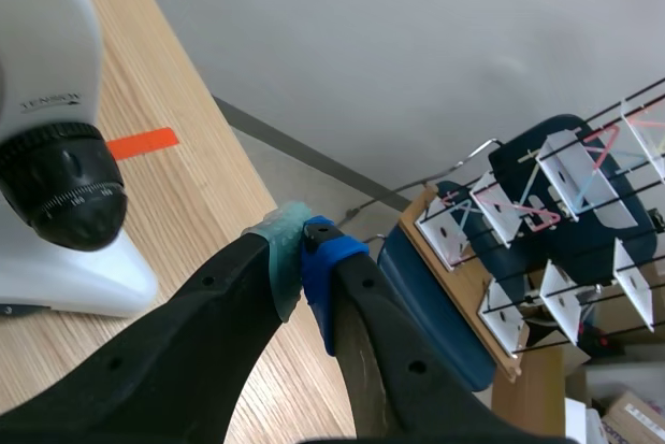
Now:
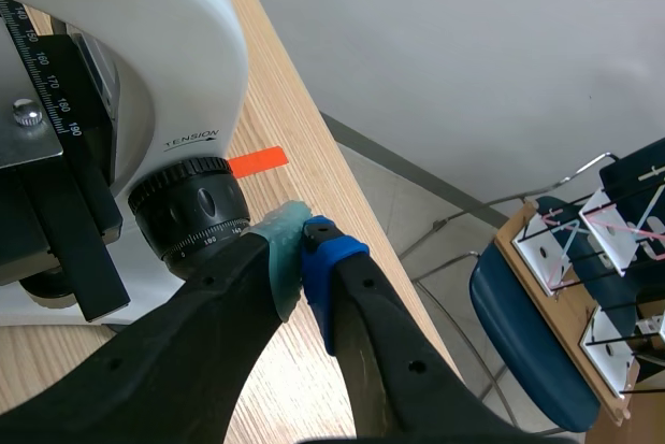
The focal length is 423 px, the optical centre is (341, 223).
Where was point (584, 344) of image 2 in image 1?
[481, 312]
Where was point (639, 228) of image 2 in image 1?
[522, 205]
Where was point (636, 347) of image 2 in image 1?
[528, 313]
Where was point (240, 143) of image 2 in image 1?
[126, 123]
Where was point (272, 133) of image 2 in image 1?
[161, 114]
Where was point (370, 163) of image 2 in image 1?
[281, 155]
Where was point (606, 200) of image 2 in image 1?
[492, 180]
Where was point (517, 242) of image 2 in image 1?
[419, 223]
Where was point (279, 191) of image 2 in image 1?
[170, 171]
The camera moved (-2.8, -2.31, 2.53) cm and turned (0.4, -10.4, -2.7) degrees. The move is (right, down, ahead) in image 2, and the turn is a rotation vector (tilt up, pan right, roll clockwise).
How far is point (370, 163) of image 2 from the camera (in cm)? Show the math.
Match in image 1: (281, 155)
Lens distortion: small
Without the rotation = (281, 155) rotated by (-0.4, 10.4, 2.7) degrees = (361, 158)
Parallax in x = 361 - 370 = -9 px, too small to triangulate
Depth by eye ~ 151.4 cm
